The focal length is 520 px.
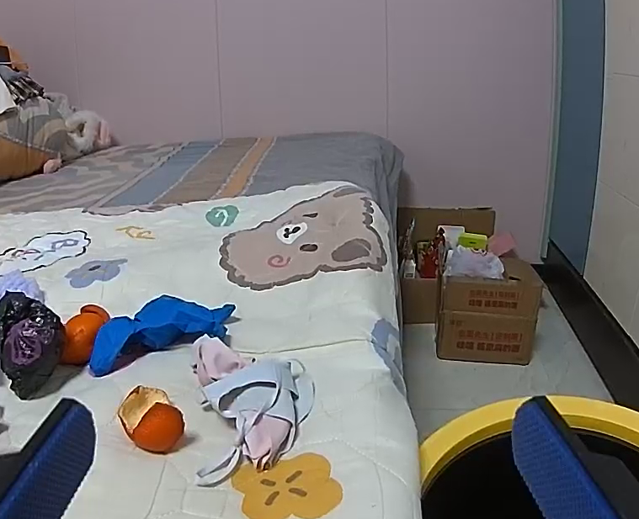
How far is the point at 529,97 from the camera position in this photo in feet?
5.452

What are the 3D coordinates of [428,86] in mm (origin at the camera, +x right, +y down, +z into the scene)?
(378, -599, 1697)

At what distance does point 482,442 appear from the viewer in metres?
0.392

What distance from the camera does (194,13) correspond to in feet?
5.521

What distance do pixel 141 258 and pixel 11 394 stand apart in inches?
10.20

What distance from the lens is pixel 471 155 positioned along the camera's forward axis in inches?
69.80

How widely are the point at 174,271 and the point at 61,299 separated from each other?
0.432 ft

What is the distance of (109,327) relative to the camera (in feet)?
1.317

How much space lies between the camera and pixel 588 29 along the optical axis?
1314 mm

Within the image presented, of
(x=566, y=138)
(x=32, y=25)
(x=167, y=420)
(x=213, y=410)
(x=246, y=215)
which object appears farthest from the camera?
(x=32, y=25)

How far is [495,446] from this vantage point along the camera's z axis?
395 mm

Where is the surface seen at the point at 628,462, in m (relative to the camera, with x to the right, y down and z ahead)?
(0.271, 0.178, 0.369)

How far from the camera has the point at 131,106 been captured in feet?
6.010

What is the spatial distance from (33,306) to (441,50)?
1.610m

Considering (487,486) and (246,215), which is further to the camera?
(246,215)

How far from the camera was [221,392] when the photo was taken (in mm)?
335

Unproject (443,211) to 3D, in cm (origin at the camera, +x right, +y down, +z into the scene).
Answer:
(45.0, -17.3, 184.0)

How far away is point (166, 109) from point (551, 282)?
1571 mm

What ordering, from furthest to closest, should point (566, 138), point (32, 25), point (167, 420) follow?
1. point (32, 25)
2. point (566, 138)
3. point (167, 420)

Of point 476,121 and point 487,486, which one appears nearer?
point 487,486

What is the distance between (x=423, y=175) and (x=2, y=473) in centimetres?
183.2

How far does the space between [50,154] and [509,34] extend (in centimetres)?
161.3

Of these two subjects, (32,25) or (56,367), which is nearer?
(56,367)
